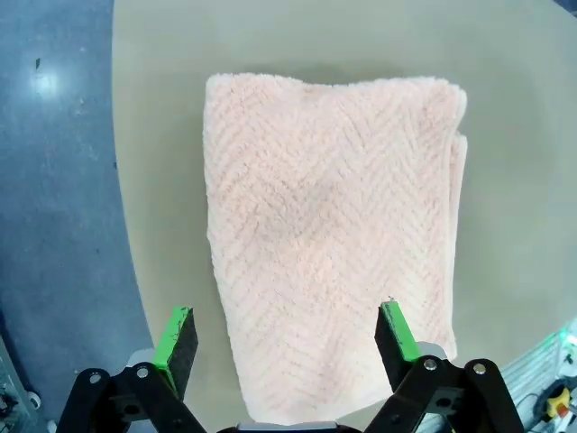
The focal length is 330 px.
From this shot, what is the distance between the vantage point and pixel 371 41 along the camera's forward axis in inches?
10.31

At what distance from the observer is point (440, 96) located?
196 millimetres

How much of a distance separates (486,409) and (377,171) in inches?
6.32

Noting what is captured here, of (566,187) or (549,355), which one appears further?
(549,355)

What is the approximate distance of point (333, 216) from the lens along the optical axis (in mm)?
204

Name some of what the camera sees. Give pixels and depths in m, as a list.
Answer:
- towel (324, 244): 0.207 m

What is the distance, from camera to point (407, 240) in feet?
0.731

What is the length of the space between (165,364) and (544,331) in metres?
0.570

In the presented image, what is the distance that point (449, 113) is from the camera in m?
0.199

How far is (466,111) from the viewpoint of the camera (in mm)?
298

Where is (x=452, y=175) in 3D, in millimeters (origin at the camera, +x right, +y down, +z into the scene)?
(125, -35, 228)

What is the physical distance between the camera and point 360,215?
0.685 feet

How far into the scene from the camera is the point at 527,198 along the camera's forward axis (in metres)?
0.342

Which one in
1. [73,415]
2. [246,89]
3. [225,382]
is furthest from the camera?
[225,382]

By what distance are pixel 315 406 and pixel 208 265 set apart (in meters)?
0.139

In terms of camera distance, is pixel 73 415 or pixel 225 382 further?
pixel 225 382

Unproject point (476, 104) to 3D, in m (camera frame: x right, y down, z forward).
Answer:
(0.206, -0.128, 0.301)

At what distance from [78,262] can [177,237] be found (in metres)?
1.020
